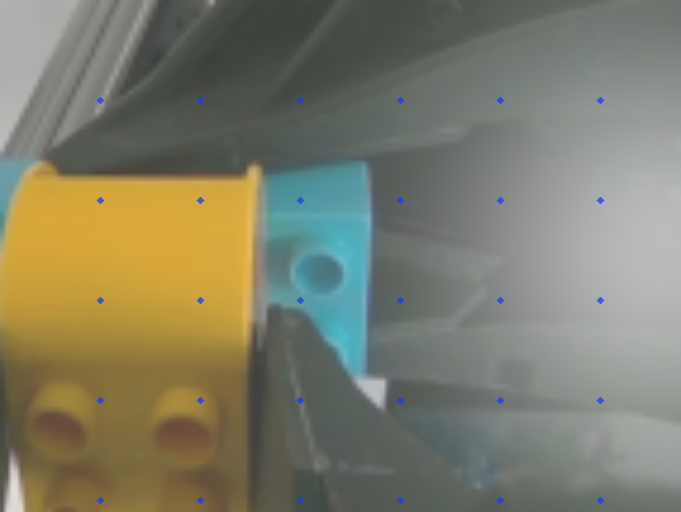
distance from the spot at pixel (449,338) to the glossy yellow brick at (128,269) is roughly 8.7 cm
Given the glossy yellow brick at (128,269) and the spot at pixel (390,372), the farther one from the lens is the spot at pixel (390,372).
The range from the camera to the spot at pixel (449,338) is 19.7 cm.
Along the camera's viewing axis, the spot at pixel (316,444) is 9.5 cm out.
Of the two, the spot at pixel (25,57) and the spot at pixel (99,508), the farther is the spot at pixel (25,57).
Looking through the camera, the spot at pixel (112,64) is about 53.4 cm away.
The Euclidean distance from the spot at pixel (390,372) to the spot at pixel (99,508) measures 7.9 cm.
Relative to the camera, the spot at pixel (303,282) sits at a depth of 17.0 cm.
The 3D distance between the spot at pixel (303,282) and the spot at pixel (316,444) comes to 7.6 cm.
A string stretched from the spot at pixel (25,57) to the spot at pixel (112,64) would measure 6.7 cm.
